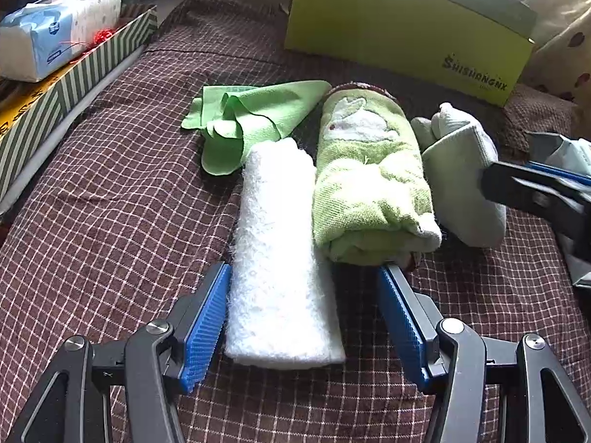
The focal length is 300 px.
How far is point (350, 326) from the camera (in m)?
0.123
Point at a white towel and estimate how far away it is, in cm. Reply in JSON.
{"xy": [283, 323], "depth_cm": 10.3}
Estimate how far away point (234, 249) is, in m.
0.122
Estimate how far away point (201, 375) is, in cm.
7.5
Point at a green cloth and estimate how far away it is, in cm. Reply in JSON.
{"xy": [372, 213], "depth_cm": 11.6}
